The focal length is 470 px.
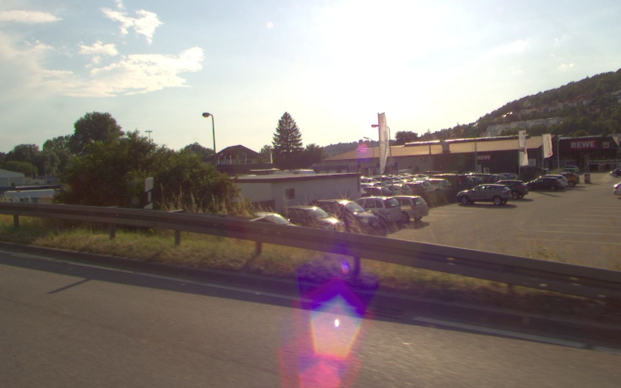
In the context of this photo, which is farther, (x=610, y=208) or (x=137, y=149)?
(x=610, y=208)

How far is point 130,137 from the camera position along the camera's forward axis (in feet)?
47.7

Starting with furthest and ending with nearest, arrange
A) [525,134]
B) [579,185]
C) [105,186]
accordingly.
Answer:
1. [579,185]
2. [525,134]
3. [105,186]

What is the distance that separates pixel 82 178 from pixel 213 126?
31.1ft

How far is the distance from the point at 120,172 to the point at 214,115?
10.1 meters

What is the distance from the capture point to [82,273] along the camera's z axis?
7732mm

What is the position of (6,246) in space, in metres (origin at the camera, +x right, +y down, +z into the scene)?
(-6.39, 1.06, 10.63)

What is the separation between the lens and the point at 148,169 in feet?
49.9

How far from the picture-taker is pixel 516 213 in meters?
30.4

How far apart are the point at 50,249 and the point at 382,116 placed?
25.6 meters

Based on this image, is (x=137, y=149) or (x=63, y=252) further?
(x=137, y=149)

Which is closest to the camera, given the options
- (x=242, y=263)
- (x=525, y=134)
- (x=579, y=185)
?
(x=242, y=263)

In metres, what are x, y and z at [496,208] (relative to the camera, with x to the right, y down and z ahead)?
(13.92, 1.09, 34.13)

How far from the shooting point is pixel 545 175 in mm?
60994

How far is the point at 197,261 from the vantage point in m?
7.55

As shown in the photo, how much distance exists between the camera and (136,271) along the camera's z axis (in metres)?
7.79

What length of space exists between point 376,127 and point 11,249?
90.8 ft

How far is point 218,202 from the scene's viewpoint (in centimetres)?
1368

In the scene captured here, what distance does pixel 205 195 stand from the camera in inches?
545

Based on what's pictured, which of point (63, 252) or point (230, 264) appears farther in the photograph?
point (63, 252)

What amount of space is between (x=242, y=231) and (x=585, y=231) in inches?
798

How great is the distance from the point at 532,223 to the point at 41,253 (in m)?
23.6

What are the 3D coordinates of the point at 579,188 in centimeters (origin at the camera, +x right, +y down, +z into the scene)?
(3195, -56, 5328)
